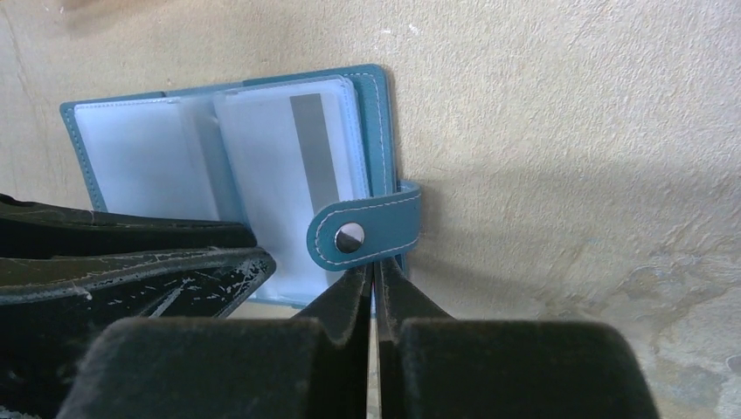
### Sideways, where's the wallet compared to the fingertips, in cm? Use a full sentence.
The horizontal offset in the image from the tool tip to the wallet is 4.6 cm to the left.

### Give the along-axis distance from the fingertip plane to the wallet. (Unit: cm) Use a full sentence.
Counting only the direction the gripper points, the wallet is ahead of the jaw tips by 3.6 cm.

